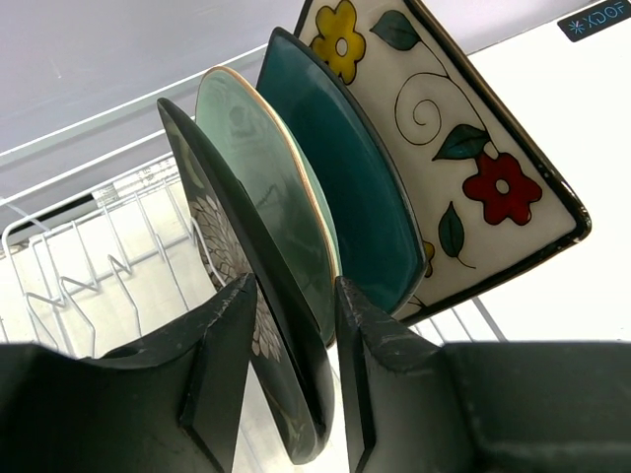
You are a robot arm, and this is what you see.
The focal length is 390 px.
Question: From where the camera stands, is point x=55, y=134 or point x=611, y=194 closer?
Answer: Point x=55, y=134

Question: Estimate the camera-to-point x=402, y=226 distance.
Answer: About 19.0cm

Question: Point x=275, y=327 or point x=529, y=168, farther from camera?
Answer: Point x=529, y=168

